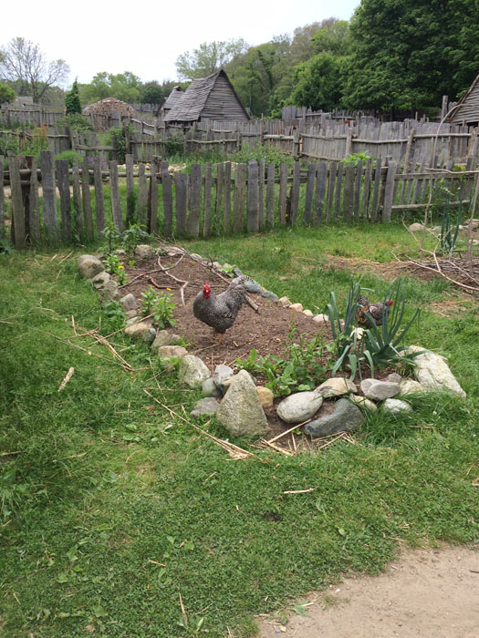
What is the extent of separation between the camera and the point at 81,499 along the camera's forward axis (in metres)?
2.73

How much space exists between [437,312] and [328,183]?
15.9ft

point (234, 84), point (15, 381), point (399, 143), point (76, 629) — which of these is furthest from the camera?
point (234, 84)

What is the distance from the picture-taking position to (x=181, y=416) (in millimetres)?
3467

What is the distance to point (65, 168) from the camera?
23.3 ft

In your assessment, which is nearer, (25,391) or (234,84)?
(25,391)

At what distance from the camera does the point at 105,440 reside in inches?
126

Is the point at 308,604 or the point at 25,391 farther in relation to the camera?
the point at 25,391

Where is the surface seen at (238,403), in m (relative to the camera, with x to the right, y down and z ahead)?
(-0.01, 0.58, 3.28)

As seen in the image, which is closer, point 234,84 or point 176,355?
point 176,355

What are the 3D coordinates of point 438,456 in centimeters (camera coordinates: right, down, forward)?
(133, 92, 318)

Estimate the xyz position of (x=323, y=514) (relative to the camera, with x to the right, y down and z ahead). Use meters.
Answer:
(0.48, 1.12, 2.72)

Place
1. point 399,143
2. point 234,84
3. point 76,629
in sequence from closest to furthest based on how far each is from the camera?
point 76,629 → point 399,143 → point 234,84

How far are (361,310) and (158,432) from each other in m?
2.07

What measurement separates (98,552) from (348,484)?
4.88 ft

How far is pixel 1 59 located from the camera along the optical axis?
59812mm

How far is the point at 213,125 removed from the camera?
22.3 m

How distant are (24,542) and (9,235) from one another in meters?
5.72

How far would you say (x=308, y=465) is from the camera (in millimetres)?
3031

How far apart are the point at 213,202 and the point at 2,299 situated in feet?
17.1

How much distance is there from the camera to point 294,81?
4922 cm

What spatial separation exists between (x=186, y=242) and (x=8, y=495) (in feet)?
19.2

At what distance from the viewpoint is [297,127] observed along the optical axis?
20.0 m
